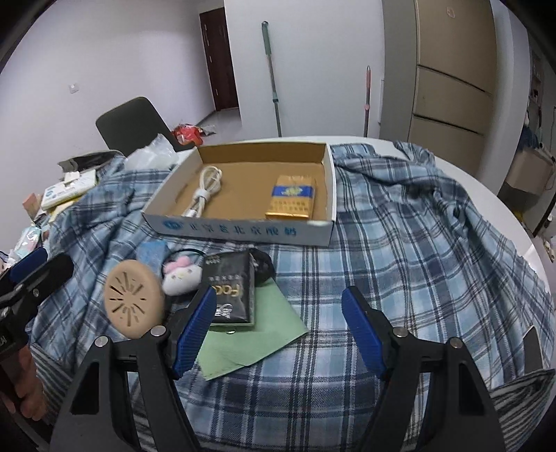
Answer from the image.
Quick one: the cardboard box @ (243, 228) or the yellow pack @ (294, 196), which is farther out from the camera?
The yellow pack.

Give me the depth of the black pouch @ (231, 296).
It's 15.9 centimeters away.

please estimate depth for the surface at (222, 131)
The surface at (222, 131) sits about 267.3 centimeters away.

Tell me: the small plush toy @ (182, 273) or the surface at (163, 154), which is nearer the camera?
It looks like the small plush toy @ (182, 273) is nearer.

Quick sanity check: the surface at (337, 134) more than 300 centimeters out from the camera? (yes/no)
no

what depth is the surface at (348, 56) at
Approximately 89.9 centimeters.

